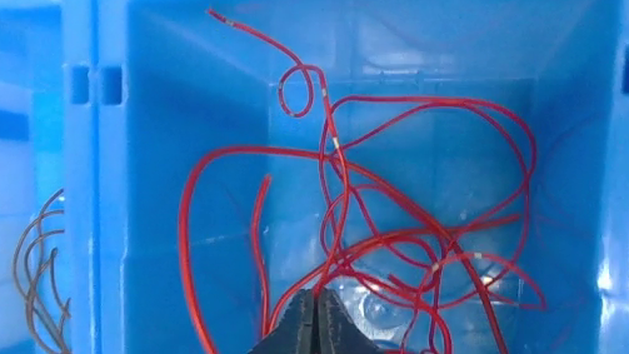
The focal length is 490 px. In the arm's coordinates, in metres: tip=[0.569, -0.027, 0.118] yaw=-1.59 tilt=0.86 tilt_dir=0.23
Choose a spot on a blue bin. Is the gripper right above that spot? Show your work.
Blue bin: at (6, 134)
Where the gripper would land: (370, 266)
Error right in the image ~ -0.201 m
Error up in the image ~ 0.070 m
Image right, in the arm's axes = (cos(yaw), sin(yaw)) = (cos(-1.59), sin(-1.59)) = (-0.019, -1.000)
Image up, in the arm's axes = (-sin(yaw), cos(yaw)) = (1.000, -0.019)
Move = error right * image right + error up * image up = -0.201 * (-0.019, -1.000) + 0.070 * (1.000, -0.019) = (0.074, 0.200) m
Target = tip + move = (0.569, -0.027) + (0.074, 0.200) = (0.643, 0.173) m
Distance to move = sqrt(0.074**2 + 0.200**2) = 0.213 m
Lined up (within 0.02 m)? 0.213 >= 0.02, so no
